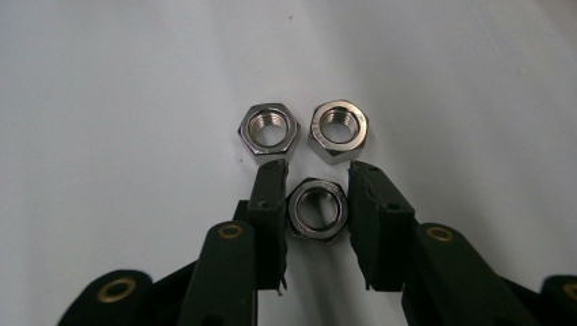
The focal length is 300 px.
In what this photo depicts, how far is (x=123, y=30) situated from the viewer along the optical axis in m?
0.14

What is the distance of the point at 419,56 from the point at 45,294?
17.3cm

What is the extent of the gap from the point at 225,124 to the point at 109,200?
5.2cm

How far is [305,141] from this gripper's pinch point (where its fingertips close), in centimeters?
1.6

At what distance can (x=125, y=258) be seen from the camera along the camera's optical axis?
0.342 feet

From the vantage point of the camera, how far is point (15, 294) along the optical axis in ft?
0.33

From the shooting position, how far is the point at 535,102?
126 mm

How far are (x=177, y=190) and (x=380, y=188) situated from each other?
0.247ft

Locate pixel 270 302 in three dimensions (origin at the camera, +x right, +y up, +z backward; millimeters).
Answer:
(-6, -47, -100)

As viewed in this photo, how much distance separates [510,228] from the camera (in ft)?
0.35

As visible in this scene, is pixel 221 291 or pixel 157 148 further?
pixel 157 148

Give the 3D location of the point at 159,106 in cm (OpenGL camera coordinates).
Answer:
(-5.4, 2.4, -12.4)

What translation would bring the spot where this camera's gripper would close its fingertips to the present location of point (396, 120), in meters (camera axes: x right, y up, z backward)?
(0.036, 0.024, -0.010)

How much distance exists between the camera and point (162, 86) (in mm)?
127

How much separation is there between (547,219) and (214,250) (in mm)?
123

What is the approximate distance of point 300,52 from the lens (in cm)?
13.3

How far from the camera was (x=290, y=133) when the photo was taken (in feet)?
0.30

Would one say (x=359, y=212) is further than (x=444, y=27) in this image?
No

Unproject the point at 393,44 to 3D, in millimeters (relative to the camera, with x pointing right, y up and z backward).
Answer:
(48, 54, -135)

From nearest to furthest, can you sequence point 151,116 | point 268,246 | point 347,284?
point 268,246 → point 347,284 → point 151,116

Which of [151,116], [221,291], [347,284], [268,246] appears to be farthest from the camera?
[151,116]

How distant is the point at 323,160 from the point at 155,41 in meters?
0.09

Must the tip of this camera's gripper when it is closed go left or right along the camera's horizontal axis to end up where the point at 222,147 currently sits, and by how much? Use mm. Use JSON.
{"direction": "left", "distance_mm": 35}

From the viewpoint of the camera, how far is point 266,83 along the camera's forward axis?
0.13 meters

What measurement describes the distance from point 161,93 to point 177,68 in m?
0.01

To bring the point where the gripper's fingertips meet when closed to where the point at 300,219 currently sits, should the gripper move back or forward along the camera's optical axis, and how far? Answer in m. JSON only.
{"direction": "back", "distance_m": 0.026}

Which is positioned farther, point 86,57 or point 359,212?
point 86,57
